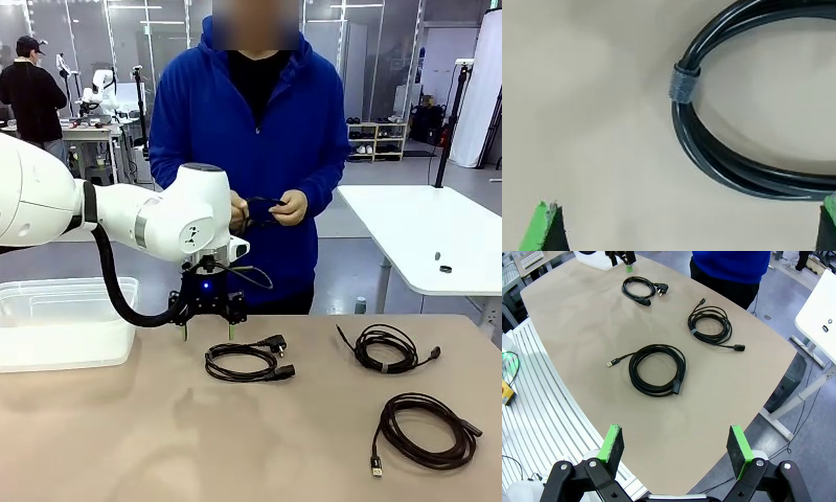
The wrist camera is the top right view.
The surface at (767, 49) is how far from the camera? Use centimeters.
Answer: 20.0 cm or so.
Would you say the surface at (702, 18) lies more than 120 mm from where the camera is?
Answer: yes
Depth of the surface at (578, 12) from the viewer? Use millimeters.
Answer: About 198 mm from the camera.
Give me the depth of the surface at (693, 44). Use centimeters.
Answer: Maybe 18.8 cm.
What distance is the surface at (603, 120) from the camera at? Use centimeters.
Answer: The surface at (603, 120) sits about 21.9 cm away.
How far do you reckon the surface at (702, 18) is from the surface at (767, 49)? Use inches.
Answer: About 1.3 in.
